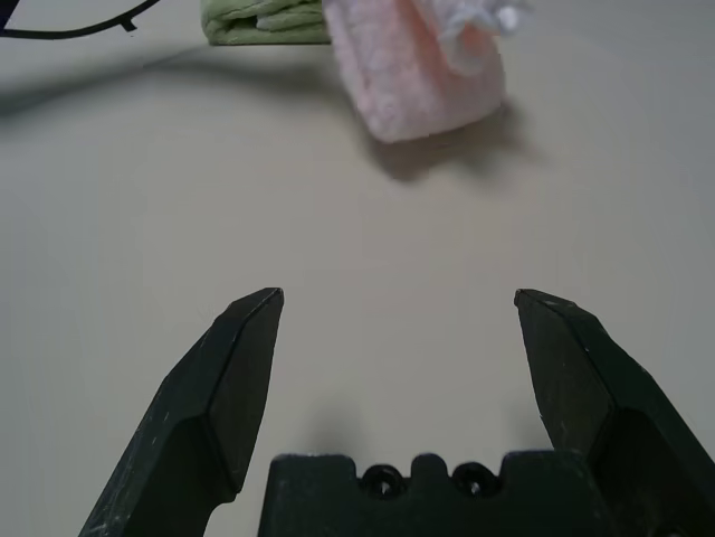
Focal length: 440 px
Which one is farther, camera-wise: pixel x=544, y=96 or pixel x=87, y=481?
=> pixel x=544, y=96
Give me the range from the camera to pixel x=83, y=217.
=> About 21.9 cm from the camera.
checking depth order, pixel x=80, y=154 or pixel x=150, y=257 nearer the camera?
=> Pixel x=150, y=257 is nearer.
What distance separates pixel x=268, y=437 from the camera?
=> Pixel x=268, y=437 sits about 15.0 cm away.
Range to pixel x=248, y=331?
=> It's about 9.9 cm away.
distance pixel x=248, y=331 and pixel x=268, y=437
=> Somewhere around 6.7 cm.
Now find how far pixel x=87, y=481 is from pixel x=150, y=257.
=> The distance is about 10.0 cm.
